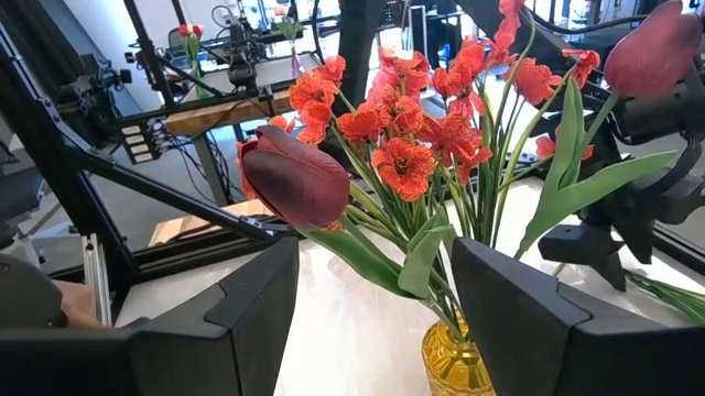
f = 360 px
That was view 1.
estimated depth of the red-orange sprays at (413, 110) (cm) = 19.5
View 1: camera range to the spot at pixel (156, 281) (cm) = 56.4
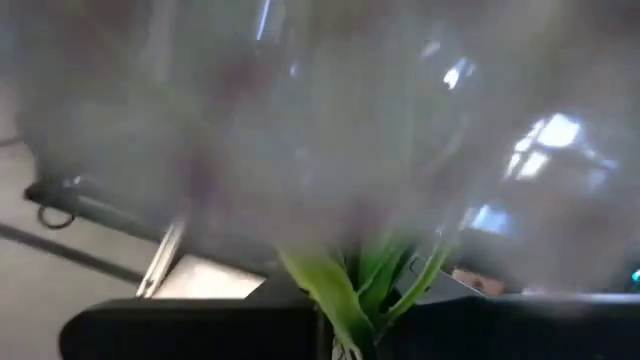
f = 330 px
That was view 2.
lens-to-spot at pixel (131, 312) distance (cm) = 3.4
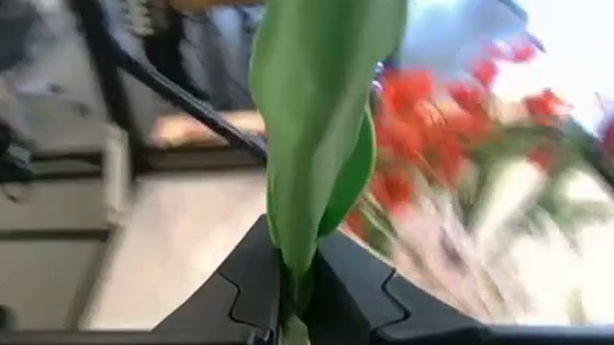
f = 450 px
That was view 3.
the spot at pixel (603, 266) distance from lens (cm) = 59.6
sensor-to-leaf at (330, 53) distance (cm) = 6.9
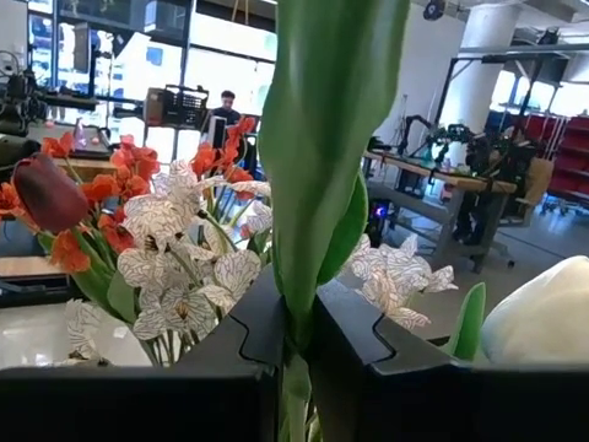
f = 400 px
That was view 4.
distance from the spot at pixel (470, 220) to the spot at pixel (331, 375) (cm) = 381.5
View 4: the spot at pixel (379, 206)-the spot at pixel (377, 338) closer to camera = spot at pixel (377, 338)
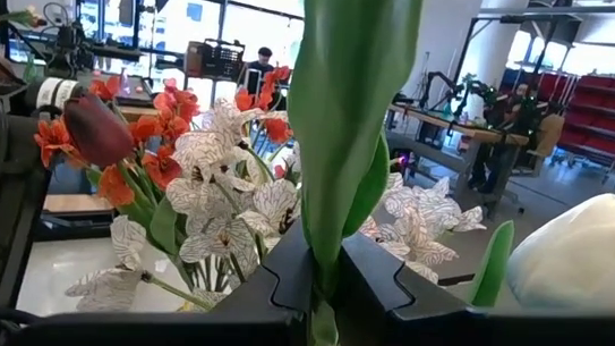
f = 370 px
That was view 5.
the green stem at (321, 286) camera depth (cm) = 8.8
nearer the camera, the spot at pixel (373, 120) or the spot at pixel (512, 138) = spot at pixel (373, 120)
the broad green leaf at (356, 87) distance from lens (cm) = 7.0
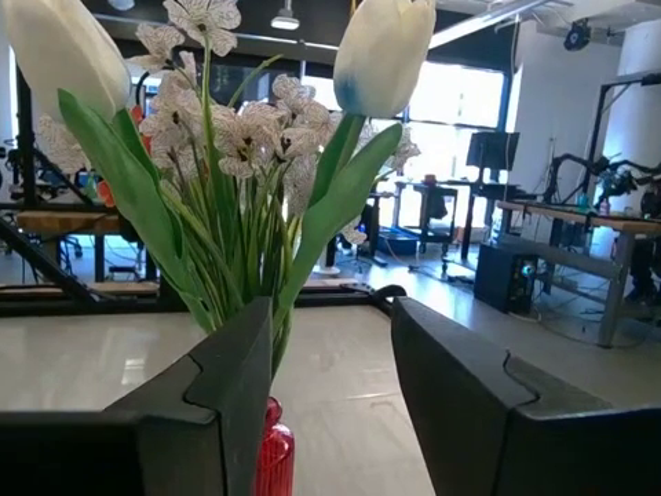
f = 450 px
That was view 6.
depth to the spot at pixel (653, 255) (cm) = 316.1
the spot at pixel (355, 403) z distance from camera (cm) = 51.8
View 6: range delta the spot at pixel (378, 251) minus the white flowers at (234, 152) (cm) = 458.1
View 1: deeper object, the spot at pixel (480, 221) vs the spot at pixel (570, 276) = spot at pixel (570, 276)
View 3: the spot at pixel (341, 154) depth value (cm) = 8.2
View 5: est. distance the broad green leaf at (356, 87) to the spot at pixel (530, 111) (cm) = 410.7
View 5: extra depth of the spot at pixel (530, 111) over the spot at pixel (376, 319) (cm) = 349.0
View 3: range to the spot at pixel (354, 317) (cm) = 6.9
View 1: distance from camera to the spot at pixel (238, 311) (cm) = 6.3
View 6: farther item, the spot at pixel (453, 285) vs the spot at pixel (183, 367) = spot at pixel (453, 285)
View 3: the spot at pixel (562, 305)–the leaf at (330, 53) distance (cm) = 58.7
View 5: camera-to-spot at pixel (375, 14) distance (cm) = 6.5
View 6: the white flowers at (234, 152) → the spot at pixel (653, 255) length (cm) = 370.5
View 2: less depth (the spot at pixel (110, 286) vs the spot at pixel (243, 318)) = spot at pixel (243, 318)
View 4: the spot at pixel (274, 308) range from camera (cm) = 7.8
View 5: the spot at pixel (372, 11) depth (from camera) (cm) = 6.5
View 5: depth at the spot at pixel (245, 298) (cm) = 6.1
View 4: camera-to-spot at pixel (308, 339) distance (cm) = 9.0
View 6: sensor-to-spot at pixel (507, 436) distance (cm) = 6.3
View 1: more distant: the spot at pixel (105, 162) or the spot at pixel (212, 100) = spot at pixel (212, 100)
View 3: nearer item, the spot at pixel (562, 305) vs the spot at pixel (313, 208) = spot at pixel (313, 208)
